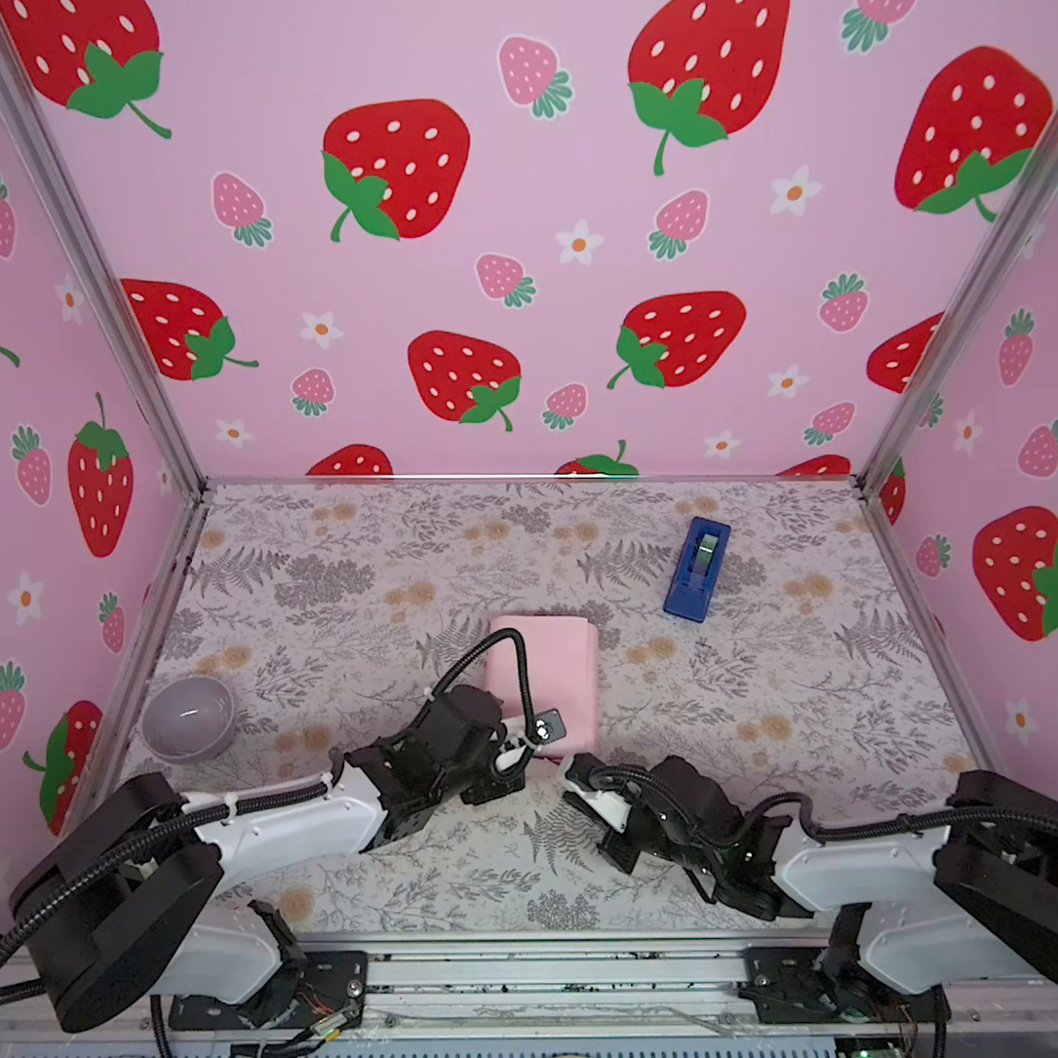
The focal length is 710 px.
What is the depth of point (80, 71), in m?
0.798
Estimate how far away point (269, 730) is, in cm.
95.1
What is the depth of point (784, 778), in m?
0.906
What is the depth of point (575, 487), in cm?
124.2
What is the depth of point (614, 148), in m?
0.866
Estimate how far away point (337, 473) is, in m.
1.261
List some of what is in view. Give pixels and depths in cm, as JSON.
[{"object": "blue tape dispenser", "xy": [696, 571], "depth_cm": 104.8}, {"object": "grey round lid disc", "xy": [183, 719], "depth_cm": 93.4}]
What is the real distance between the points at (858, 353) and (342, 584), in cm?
86.6
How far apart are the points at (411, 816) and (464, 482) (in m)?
0.700
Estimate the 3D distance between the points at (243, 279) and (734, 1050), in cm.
109.2
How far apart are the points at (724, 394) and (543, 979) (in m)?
0.869
